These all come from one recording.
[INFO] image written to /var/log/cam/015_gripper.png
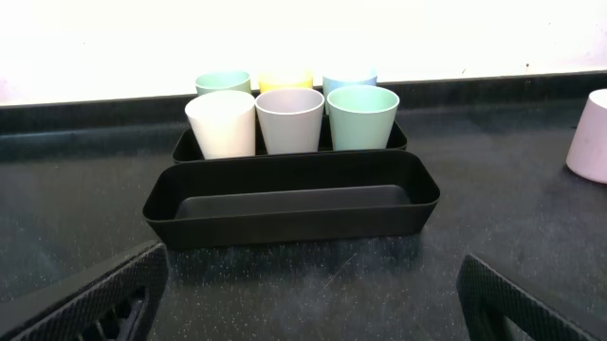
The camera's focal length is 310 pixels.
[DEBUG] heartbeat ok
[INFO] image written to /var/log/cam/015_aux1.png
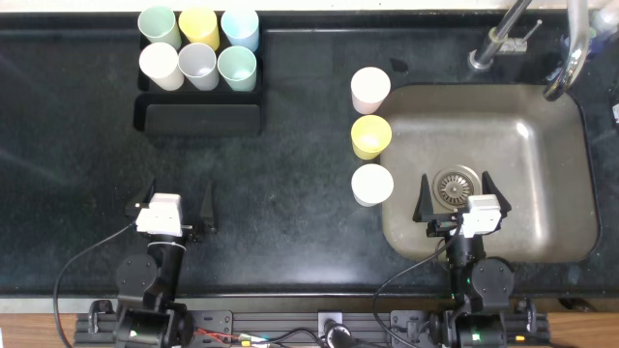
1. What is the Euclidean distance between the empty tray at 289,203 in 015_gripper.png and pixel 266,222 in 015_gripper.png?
7.2 centimeters
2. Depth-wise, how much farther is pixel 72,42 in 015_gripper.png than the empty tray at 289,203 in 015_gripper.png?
12.8 centimeters
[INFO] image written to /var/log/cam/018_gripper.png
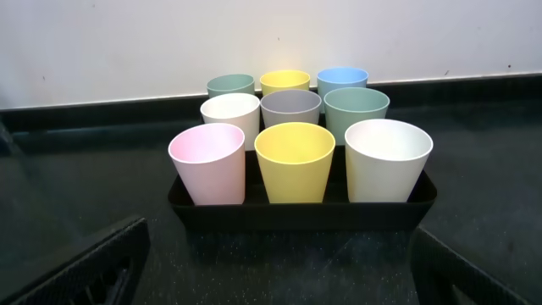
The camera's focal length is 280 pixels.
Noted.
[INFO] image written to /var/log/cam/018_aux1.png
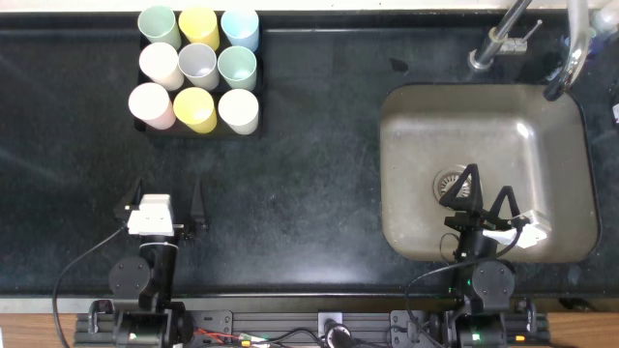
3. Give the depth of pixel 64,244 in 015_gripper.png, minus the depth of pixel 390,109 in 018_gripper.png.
-21.0 centimeters
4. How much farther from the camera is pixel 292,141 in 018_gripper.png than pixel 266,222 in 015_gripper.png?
4.2 centimeters
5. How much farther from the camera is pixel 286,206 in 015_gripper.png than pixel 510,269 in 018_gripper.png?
9.8 centimeters
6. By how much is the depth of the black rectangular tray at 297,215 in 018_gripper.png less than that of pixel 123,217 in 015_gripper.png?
5.9 centimeters
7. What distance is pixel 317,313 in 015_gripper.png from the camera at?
22.9 centimeters
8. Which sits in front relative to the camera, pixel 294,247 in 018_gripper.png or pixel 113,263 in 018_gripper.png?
pixel 113,263 in 018_gripper.png
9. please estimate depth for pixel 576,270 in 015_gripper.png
24.6 centimeters
